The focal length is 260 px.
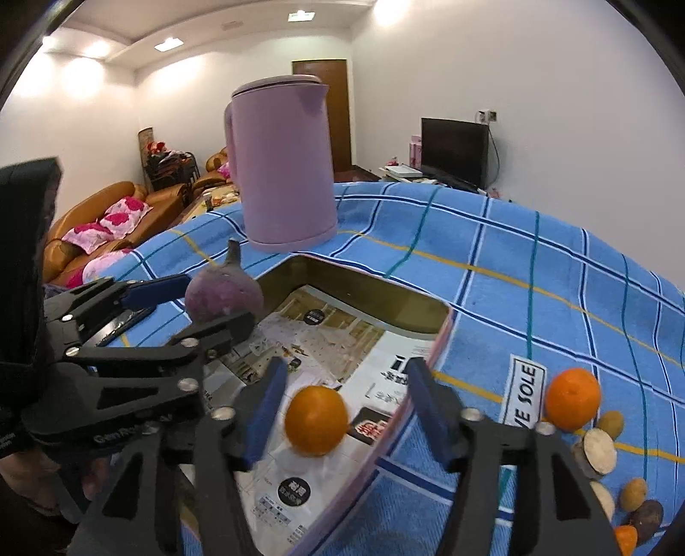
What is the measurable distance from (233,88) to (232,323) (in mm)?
4536

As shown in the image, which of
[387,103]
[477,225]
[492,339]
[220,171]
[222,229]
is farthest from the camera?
[220,171]

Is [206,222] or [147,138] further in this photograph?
[147,138]

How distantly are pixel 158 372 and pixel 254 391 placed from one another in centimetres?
4.3

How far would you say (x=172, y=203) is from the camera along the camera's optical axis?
2.38m

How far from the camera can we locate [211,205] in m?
1.62

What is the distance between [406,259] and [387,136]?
3.16 metres

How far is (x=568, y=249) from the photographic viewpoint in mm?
245

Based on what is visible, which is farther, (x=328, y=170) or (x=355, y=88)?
(x=355, y=88)

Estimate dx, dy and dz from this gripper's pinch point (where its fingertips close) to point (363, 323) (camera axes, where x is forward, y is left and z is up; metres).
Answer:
(0.095, -0.015, 0.012)

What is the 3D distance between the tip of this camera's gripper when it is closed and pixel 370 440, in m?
0.06

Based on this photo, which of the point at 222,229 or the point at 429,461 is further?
the point at 222,229

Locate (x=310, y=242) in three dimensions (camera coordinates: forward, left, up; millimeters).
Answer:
(344, 46, 69)

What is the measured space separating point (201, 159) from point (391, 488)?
4.61 meters

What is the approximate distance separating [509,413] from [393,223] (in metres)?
0.29

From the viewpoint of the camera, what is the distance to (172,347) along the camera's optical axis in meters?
0.09

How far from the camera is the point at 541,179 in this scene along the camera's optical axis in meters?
1.08

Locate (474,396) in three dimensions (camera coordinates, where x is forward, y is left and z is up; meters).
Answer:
(0.160, -0.091, -0.072)

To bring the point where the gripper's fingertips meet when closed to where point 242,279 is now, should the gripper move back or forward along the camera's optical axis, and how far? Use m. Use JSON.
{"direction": "forward", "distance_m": 0.019}

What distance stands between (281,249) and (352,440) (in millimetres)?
260

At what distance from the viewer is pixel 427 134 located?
1.79 m

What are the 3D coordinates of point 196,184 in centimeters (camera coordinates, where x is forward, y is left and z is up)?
(276.3, 190.1, 140.7)

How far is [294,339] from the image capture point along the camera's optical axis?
0.21 metres

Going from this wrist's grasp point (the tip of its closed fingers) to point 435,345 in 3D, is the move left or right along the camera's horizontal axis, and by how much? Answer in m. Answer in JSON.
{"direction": "right", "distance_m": 0.051}

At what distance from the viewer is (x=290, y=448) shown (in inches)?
5.51

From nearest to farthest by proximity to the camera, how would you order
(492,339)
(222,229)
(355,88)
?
(492,339), (222,229), (355,88)

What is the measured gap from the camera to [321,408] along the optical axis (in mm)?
123
